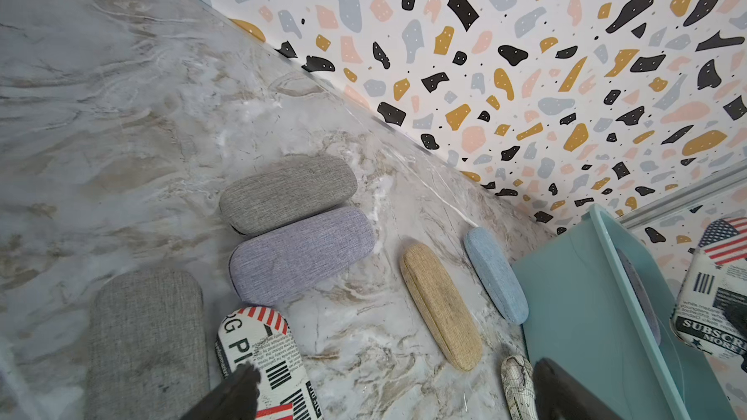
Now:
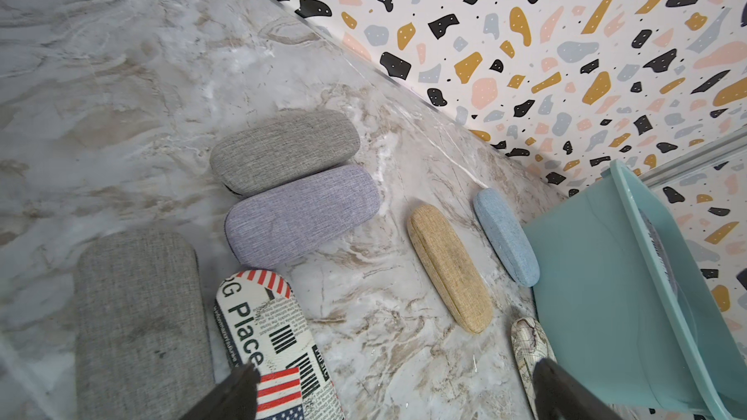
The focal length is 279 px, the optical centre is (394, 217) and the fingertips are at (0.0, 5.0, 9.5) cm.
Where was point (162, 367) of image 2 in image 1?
[164, 401]
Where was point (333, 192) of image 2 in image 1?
[331, 233]
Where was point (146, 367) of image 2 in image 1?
[150, 401]
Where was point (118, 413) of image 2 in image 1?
out of view
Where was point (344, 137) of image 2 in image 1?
[342, 181]
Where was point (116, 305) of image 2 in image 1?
[127, 340]
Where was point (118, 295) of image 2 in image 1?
[129, 331]
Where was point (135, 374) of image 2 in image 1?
[139, 408]
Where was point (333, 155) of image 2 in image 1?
[332, 198]
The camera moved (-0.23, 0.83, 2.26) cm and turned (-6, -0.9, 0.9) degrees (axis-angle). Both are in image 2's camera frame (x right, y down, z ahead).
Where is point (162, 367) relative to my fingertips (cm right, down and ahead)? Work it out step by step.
Same point in image 1: (164, 401)
Lens distortion: small
Corrected for the turn = (164, 401) rotated by (6, 0.9, -0.9) degrees = (187, 363)
Parallax in x = 187 - 162 = 25 px
Pixels from centre = 187 - 394 = -207 px
Depth = (focal length × move right - pixels from centre × move ahead) / parallax = (279 × (-0.23) - (-207) × 2.26) / 25 = (-64.17 - (-467.82)) / 25 = 403.65 / 25 = 16.1 cm
Right of the camera ≈ -13.4 cm
Down from the camera ≈ 8.1 cm
Offset = (right, down, depth) - fingertips = (-13.4, 8.1, 16.1) - (0.0, 5.0, 9.5) = (-13.4, 3.1, 6.6) cm
Would closing now pinch that exact spot? no
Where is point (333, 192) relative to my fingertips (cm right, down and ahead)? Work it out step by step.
Same point in image 1: (331, 233)
Lens distortion: small, but non-square pixels can throw off triangulation
Depth by eye ≈ 27.9 cm
Right of the camera ≈ -6.1 cm
Down from the camera ≈ -2.3 cm
Offset = (right, down, depth) - fingertips = (-6.1, -2.3, 27.9) - (0.0, 5.0, 9.5) = (-6.1, -7.3, 18.4) cm
Would closing now pinch that exact spot? no
